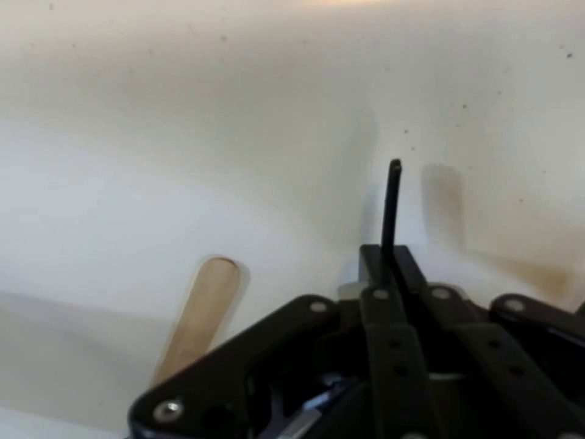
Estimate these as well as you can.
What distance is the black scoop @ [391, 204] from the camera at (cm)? roughly 15.9 cm
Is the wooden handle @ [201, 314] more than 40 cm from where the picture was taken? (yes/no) no
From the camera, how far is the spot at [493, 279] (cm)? roughly 19.1 cm
